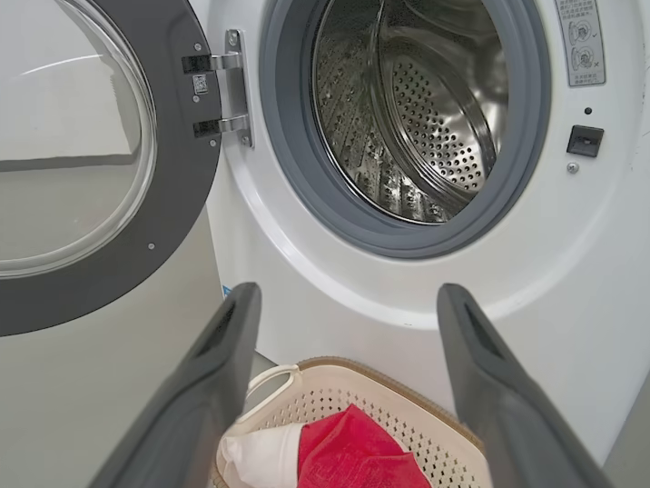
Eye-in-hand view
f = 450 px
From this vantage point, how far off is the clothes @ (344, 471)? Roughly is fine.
42 cm.
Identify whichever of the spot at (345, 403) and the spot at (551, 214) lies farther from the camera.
The spot at (345, 403).
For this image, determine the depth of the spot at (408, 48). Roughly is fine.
66 cm.
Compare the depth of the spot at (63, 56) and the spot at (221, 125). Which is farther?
The spot at (221, 125).
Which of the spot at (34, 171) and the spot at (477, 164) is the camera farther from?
The spot at (477, 164).
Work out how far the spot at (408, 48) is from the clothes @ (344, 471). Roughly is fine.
57 cm.
